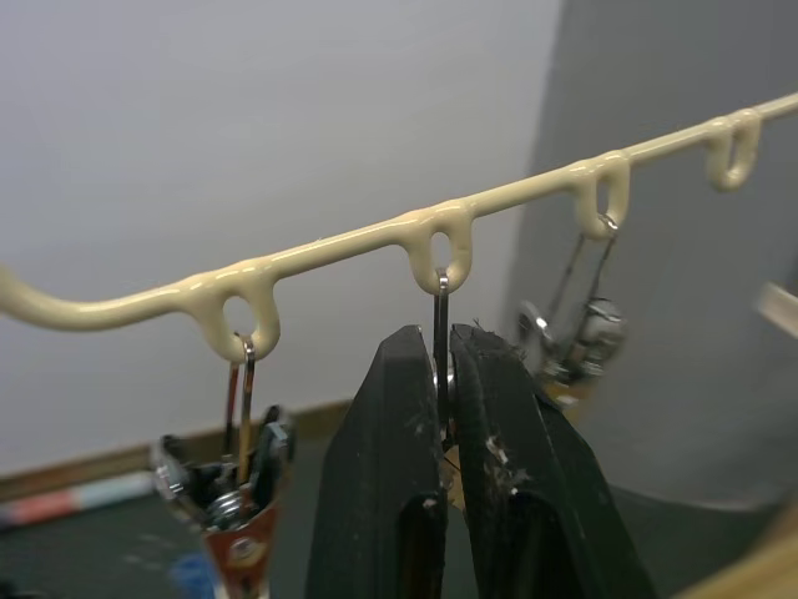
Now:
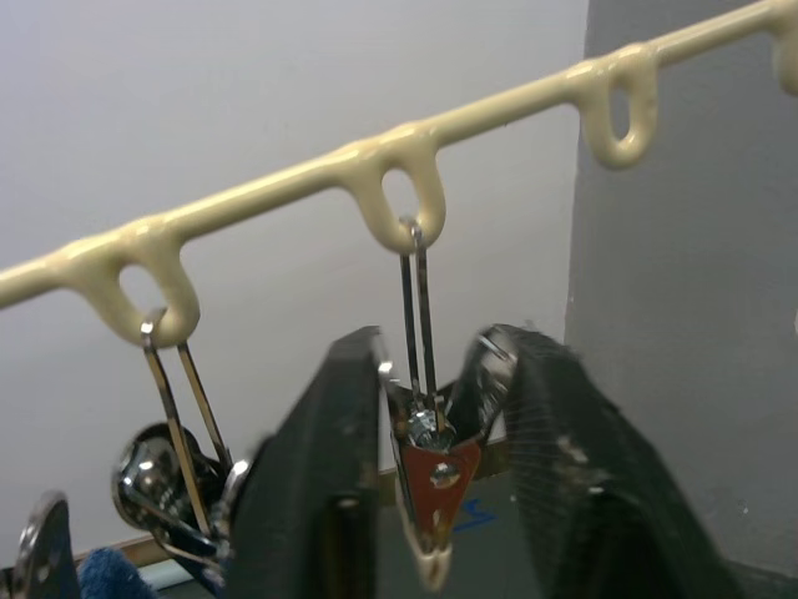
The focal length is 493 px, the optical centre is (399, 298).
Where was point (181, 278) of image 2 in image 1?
moved
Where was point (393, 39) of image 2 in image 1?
out of view
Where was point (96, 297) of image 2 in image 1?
moved
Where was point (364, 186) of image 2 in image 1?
moved
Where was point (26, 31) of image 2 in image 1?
out of view
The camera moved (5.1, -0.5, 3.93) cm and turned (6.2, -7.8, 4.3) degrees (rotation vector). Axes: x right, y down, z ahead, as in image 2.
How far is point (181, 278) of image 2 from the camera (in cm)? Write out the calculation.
Match in image 1: it moved, so can't triangulate
Depth ≈ 10.3 cm
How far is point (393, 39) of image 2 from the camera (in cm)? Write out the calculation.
Match in image 1: out of view, so can't triangulate
Depth ≈ 69.3 cm
